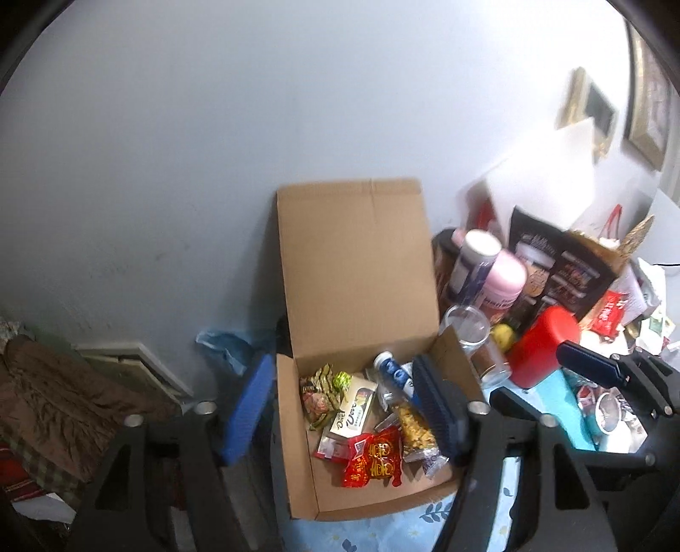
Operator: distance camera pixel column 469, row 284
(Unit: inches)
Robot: Roughly 14.1 in.
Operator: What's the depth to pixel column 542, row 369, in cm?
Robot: Roughly 33.4 cm.
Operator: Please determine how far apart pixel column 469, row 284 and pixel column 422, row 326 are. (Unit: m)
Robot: Roughly 0.097 m.
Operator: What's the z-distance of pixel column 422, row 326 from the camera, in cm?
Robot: Roughly 37.9 cm.
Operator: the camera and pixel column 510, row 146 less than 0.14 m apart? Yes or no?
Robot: No.
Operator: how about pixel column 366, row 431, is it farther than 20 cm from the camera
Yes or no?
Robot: Yes.
